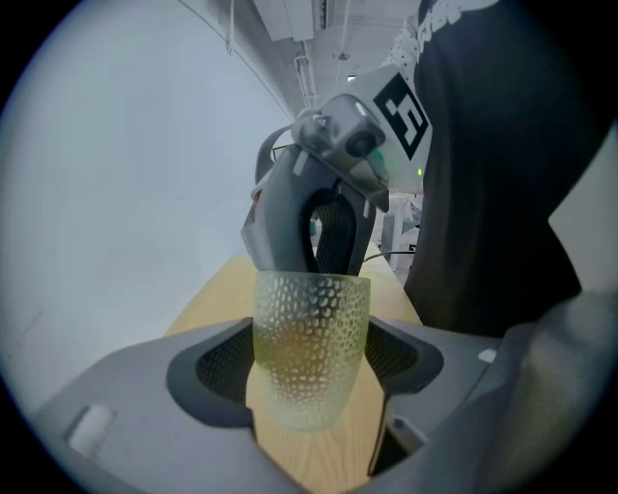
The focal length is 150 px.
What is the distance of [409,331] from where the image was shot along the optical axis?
0.044 meters

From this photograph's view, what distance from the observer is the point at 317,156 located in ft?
0.312

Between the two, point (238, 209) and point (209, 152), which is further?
point (238, 209)

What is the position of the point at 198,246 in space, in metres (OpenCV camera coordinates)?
(-0.398, 0.001, 0.454)

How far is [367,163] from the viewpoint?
10.2cm

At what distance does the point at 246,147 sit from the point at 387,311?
1.115 meters

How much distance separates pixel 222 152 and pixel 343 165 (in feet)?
2.531

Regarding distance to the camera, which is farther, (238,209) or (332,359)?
(238,209)

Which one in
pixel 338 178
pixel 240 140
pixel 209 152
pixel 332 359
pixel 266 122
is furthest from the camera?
pixel 266 122

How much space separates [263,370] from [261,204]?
0.108 metres

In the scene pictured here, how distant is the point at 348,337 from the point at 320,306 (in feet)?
0.088

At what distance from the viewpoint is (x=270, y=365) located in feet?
0.236

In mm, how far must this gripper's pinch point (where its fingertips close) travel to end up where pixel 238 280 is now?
437

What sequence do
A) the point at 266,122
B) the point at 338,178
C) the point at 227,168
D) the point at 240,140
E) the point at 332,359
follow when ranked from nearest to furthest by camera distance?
the point at 332,359, the point at 338,178, the point at 227,168, the point at 240,140, the point at 266,122

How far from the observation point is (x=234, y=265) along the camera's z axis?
1.811ft

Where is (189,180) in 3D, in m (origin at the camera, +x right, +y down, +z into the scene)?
(-0.430, -0.238, 0.415)

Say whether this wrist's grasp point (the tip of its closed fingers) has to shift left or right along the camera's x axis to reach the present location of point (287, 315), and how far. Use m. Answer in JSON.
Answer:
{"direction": "left", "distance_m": 0.019}

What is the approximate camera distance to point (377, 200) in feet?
0.412

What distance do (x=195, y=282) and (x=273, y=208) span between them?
20.44 inches

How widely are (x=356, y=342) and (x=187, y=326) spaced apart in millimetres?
451

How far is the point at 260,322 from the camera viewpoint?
0.251 feet

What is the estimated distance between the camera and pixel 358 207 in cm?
11.8

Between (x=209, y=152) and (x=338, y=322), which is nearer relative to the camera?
(x=338, y=322)

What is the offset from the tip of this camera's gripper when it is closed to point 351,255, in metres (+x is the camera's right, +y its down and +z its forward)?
(0.028, -0.046, 0.008)

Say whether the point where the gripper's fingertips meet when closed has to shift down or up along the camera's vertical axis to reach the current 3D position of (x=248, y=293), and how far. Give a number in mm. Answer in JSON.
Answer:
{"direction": "down", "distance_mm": 87}

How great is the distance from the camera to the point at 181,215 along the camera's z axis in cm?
38.5

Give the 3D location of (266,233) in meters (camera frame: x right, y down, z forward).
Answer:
(-0.026, -0.008, 0.088)
